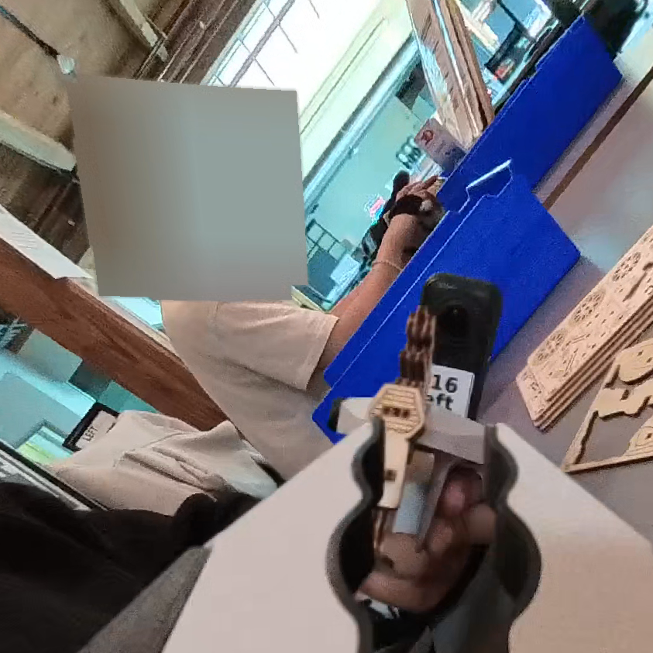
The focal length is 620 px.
How far are the spot at (343,331) and the spot at (144,648) from each other in millimetres? Answer in a sentence.
The distance from the spot at (343,331) to the spot at (144,648) is 1033 mm.

How far are the spot at (428,618) and the spot at (361,533) from each other in millimetres? Answer in a sentence.
The distance from the spot at (428,618) to the spot at (361,533) is 257 mm.

How far are the spot at (556,584) and the spot at (639,173) from each other in millimetres? Answer in a sentence.
The distance from the spot at (556,584) to the spot at (639,173) is 592 mm.

does the spot at (639,173) exceed 270 mm in distance from the camera
Yep.

Please compare the spot at (144,648) and the spot at (343,331) and say which is nearer to the camera. Answer in a sentence.
Looking at the spot at (144,648) and the spot at (343,331), what sits nearer the lens is the spot at (144,648).

depth from camera for the spot at (428,618)
Use millimetres. Answer in a sentence.
The range from the camera to the spot at (428,618) is 317 mm.

Compute the depth of the spot at (556,584) in camera coordinates. Use millimetres. Answer in a sentence.
From the lens, the spot at (556,584) is about 77 mm away.

